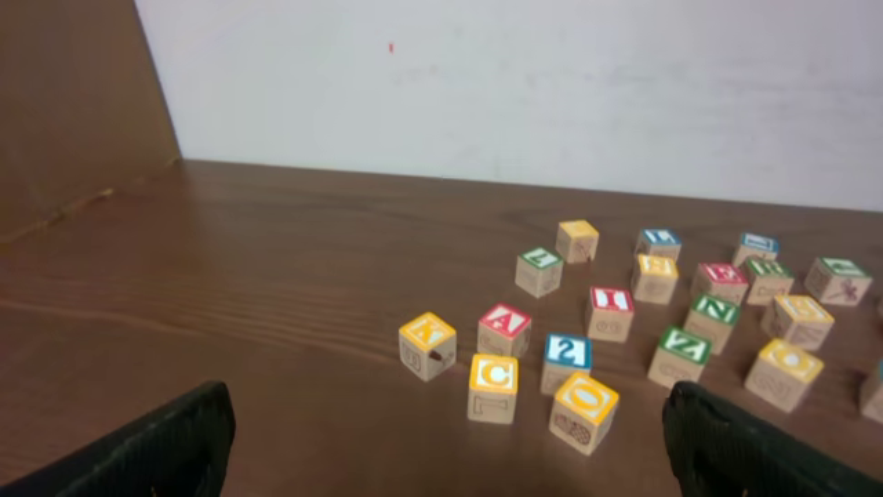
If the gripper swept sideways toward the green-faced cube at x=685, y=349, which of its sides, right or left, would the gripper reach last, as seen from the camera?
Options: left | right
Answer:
right
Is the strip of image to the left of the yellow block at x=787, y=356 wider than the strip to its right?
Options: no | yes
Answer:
yes
